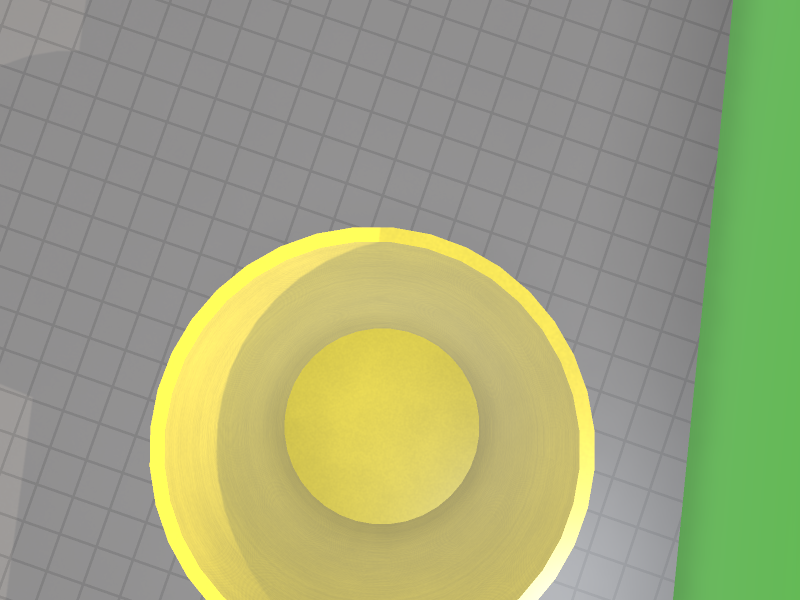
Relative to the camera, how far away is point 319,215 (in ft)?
1.187

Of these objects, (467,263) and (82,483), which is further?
(82,483)

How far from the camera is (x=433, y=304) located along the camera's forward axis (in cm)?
30.2

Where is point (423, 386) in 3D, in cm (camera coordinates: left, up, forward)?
(-0.7, -2.5, 35.5)

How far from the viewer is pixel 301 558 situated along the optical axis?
29.6 cm

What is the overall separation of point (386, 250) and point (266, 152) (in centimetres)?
11.9

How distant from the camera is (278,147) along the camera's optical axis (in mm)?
363

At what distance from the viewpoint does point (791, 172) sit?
0.287 metres

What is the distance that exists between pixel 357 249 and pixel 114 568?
0.506ft

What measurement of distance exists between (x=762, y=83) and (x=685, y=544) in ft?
0.427

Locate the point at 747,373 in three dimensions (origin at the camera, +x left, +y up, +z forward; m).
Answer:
(-0.087, -0.018, 0.305)

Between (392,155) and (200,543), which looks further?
(392,155)

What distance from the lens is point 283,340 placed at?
31.1 cm

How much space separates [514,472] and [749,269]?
8.1 cm

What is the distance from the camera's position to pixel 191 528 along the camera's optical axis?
9.87 inches

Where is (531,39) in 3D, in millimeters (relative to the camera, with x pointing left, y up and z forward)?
(-39, 78, 365)

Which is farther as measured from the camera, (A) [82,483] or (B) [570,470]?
(A) [82,483]

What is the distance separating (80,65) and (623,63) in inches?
6.39

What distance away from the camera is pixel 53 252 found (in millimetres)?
361

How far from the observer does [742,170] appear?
0.332 m

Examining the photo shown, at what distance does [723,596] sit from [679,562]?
4.9 centimetres
